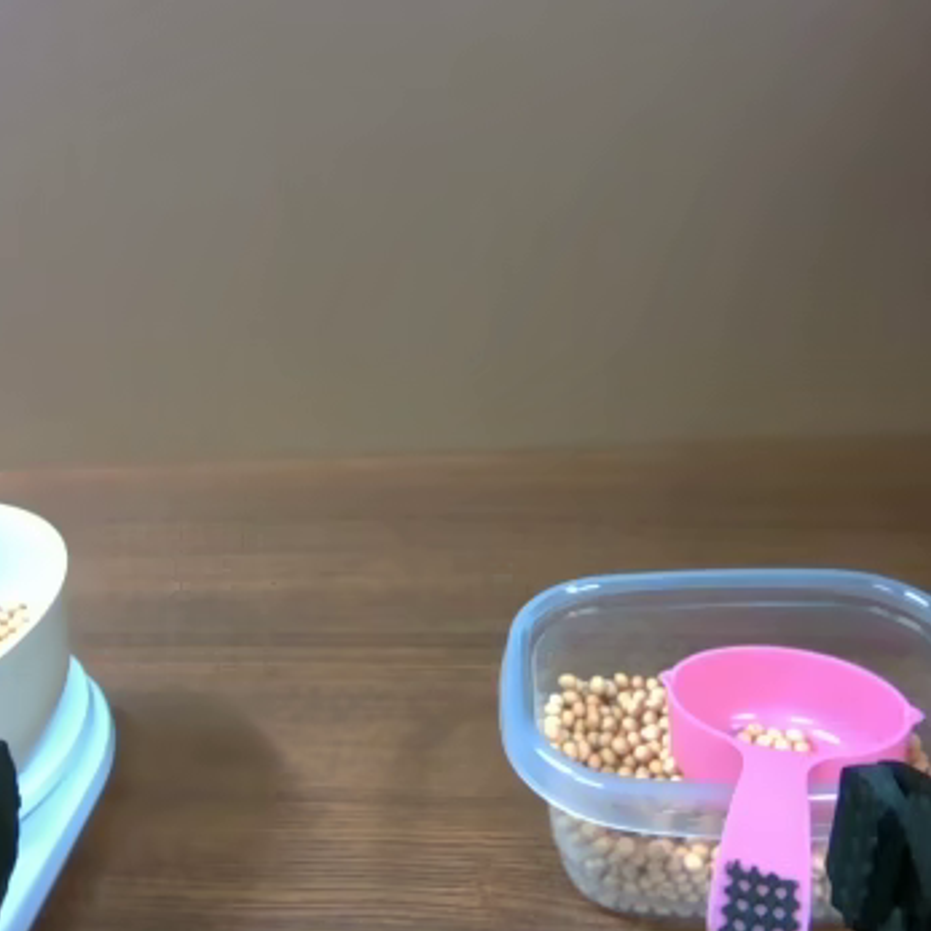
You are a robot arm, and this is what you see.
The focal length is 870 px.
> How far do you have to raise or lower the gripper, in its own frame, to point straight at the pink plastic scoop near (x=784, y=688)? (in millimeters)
123 mm down
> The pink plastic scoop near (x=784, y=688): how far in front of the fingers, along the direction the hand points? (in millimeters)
178 mm
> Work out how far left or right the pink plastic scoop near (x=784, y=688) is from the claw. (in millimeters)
121 mm to the right
